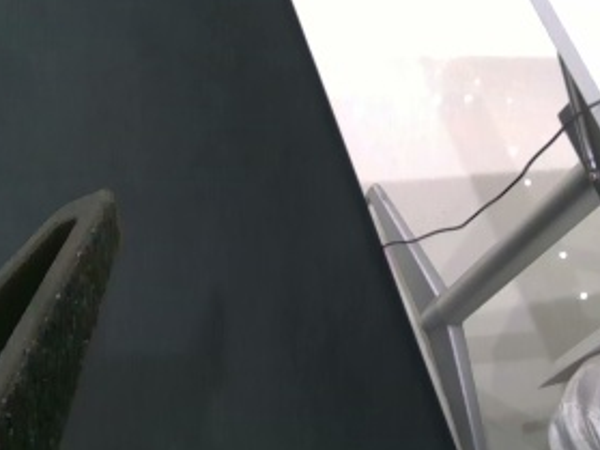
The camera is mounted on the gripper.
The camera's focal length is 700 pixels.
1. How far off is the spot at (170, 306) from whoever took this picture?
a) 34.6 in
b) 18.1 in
b
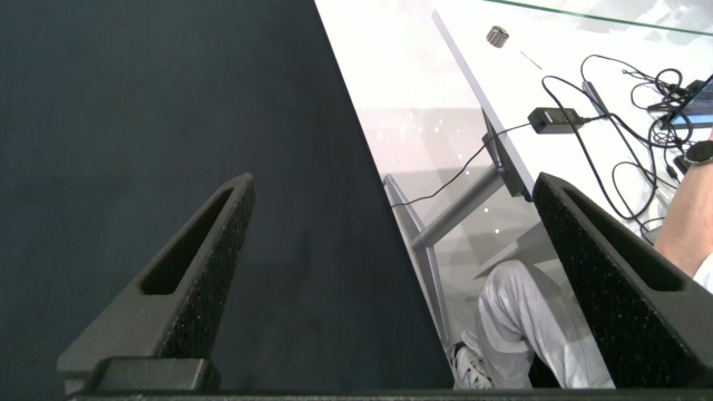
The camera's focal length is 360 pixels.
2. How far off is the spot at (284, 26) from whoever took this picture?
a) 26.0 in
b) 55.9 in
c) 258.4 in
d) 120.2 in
a
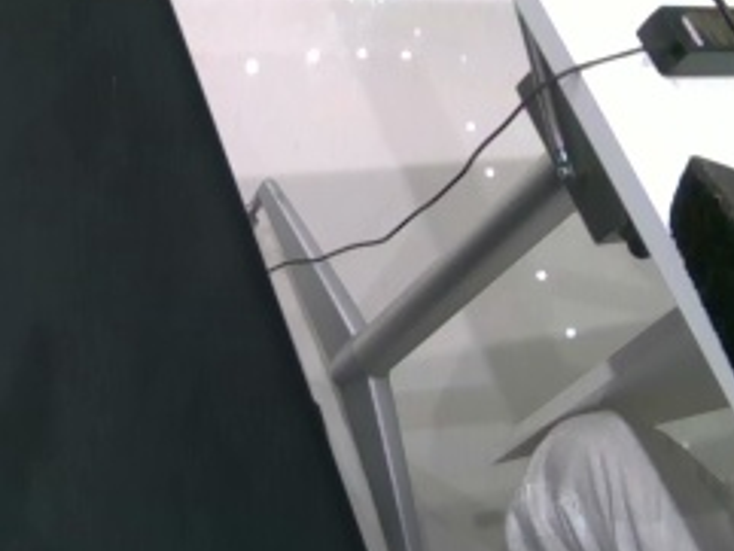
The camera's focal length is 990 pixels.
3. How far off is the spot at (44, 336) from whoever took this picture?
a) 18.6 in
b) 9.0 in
a
